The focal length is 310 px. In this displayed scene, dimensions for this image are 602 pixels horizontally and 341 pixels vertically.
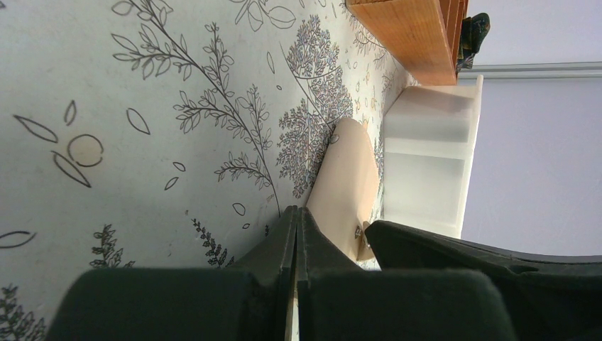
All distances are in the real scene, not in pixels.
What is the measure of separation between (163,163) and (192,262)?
3.5cm

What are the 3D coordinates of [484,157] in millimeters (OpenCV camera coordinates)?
(446, -40, 743)

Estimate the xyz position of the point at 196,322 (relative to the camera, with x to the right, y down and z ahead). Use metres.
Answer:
(-0.010, 0.015, 0.030)

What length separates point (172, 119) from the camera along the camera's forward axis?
8.6 cm

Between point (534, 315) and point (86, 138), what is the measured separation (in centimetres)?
13.9

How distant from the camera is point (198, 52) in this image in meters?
0.090

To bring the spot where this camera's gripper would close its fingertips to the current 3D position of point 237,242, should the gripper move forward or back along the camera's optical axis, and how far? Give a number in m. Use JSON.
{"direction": "back", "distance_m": 0.030}

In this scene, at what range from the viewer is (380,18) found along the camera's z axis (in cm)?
19.3

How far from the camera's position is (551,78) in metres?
0.723

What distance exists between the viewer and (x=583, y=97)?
68.3 cm

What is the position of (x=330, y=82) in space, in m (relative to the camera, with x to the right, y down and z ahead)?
(0.016, -0.052, 0.174)

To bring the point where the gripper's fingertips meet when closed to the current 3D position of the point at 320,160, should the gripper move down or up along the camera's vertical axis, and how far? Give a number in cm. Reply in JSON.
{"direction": "up", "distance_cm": 2.7}

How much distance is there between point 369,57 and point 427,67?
0.136 metres

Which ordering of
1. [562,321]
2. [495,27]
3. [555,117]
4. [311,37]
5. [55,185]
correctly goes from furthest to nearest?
[555,117], [495,27], [311,37], [562,321], [55,185]

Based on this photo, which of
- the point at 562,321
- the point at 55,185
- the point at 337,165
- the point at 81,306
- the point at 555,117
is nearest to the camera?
the point at 81,306

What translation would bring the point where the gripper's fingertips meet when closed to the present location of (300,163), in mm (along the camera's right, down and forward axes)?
(1, -24, 7)

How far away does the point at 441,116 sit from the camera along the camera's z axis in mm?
261

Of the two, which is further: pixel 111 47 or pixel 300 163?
pixel 300 163

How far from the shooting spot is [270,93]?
0.125m

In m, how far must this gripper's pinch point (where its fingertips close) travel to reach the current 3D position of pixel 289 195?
0.009

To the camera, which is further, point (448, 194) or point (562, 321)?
point (448, 194)

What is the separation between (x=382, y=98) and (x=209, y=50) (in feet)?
0.693

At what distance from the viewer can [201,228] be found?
0.101 meters

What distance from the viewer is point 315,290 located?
0.125 feet

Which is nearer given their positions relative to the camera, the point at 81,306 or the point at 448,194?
the point at 81,306

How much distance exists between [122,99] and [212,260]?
61 millimetres
